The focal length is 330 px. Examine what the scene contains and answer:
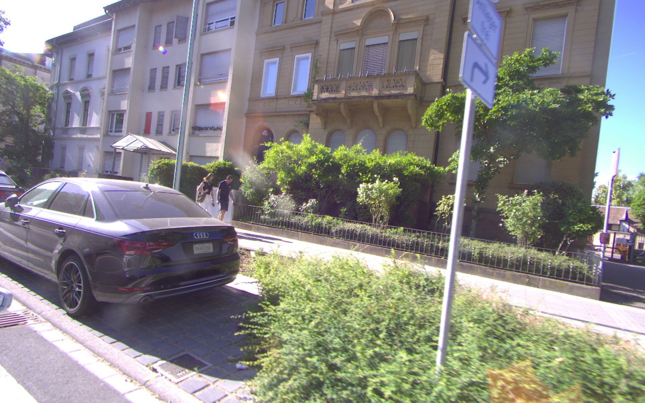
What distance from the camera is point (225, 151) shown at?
1737 centimetres

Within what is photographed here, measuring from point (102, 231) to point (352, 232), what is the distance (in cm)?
691

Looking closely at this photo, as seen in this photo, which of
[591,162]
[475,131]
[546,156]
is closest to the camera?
[475,131]

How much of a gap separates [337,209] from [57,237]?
981 centimetres

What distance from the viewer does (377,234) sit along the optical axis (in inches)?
363

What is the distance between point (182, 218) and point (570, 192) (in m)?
10.3

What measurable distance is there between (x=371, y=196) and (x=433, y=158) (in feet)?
14.3

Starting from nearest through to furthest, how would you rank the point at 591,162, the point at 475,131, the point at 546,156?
the point at 475,131, the point at 546,156, the point at 591,162

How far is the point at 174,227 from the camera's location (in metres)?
3.63

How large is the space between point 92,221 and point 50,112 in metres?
36.2

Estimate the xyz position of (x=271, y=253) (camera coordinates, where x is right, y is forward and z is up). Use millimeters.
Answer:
(-1093, 6900, -857)

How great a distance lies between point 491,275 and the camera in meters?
7.55

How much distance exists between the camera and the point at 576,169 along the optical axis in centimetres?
1053

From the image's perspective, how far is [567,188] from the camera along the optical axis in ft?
31.6

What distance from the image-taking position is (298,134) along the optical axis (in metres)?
16.4

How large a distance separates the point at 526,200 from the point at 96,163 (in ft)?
96.2

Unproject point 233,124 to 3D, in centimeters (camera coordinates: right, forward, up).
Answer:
(-480, 1760, 442)

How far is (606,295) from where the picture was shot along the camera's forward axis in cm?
715

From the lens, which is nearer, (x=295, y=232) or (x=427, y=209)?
(x=295, y=232)

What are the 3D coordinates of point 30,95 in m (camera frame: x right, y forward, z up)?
(-24.28, 27.41, 9.17)

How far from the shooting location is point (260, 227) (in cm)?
1120

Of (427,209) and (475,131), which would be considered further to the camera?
(427,209)

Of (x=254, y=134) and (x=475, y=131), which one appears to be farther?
(x=254, y=134)
